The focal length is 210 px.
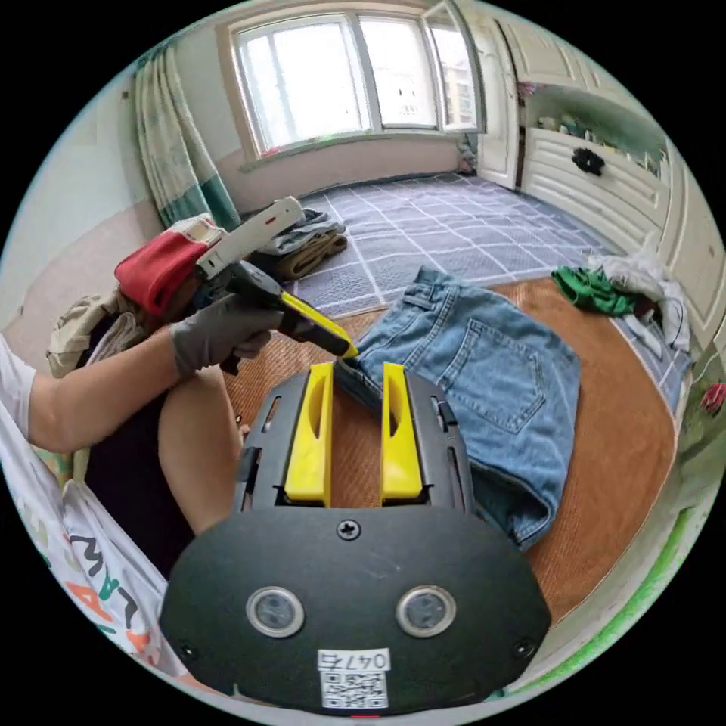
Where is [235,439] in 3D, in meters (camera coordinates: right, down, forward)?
(-0.206, 0.109, 0.288)

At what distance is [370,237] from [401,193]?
781mm

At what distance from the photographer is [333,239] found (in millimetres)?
631

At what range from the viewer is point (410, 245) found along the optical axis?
2.116 ft

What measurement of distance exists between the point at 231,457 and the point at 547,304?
76.3cm

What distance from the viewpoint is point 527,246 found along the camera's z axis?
23.75 inches

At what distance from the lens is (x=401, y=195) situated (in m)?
1.066

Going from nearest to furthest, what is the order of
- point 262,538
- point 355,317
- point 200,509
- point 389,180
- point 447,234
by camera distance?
point 262,538 → point 200,509 → point 355,317 → point 447,234 → point 389,180

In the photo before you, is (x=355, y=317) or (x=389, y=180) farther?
(x=389, y=180)

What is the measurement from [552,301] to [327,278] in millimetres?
639

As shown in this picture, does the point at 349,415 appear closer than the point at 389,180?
Yes

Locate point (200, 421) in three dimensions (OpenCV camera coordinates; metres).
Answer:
(-0.231, 0.071, 0.237)

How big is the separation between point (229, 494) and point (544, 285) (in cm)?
86.3

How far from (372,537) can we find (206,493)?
287 mm

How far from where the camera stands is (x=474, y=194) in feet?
3.373

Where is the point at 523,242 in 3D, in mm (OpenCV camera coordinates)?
(632, -514, 626)

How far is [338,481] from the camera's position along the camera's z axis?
0.274m

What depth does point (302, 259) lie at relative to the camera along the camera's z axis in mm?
571

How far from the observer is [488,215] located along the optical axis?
798mm

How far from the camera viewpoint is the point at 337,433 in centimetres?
31.4

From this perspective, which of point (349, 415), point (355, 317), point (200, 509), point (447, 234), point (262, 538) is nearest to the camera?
point (262, 538)

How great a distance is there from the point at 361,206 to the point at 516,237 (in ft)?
2.639

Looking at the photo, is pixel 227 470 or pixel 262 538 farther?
pixel 227 470
